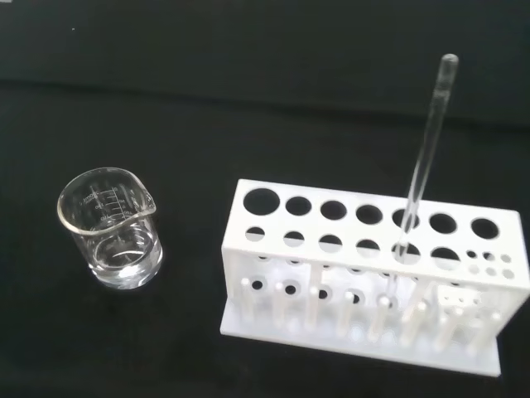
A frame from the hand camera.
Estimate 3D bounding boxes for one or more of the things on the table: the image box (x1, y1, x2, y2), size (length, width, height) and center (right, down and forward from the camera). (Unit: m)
- glass beaker: [57, 167, 162, 289], [0.065, 0.064, 0.097], [-0.129, 0.031, 0.443] m

